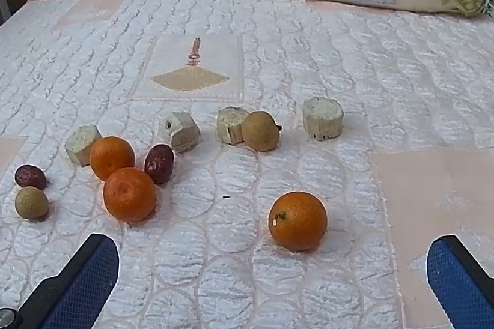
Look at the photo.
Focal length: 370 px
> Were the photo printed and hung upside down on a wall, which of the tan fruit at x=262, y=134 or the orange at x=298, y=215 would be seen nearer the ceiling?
The orange.
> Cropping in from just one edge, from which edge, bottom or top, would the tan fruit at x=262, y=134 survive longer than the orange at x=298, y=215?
Bottom.
